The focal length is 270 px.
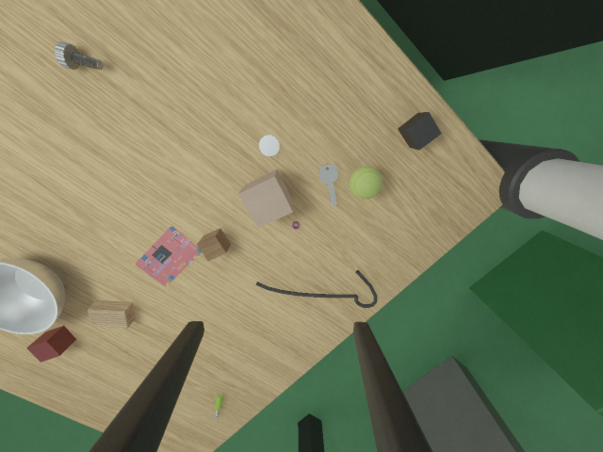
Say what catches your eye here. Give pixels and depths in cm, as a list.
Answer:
- coin [268,145]: 32.8 cm
- ball [366,182]: 31.0 cm
- card [169,256]: 38.2 cm
- cube [267,199]: 30.7 cm
- key [329,179]: 34.3 cm

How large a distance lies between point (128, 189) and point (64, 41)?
0.16 metres

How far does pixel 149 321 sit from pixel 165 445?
313 mm

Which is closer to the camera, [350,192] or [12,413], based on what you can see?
[350,192]

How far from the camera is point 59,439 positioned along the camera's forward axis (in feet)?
4.92

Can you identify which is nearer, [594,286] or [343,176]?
[343,176]

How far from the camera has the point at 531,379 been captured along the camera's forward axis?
1417mm

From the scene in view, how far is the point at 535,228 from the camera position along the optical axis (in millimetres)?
1091

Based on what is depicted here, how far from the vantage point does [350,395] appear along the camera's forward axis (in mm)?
1429

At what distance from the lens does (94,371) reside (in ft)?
1.51

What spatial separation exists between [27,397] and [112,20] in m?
0.63

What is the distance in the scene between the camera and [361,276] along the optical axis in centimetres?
39.6

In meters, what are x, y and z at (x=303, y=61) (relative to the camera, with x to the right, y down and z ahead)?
(0.003, -0.182, 0.298)

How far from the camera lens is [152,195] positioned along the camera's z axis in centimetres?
34.9

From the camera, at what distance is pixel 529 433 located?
1.58 meters

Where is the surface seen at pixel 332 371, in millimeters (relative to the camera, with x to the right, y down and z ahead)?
(154, 734, 1359)

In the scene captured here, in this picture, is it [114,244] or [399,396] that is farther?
[114,244]

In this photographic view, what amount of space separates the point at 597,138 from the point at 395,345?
1129 mm
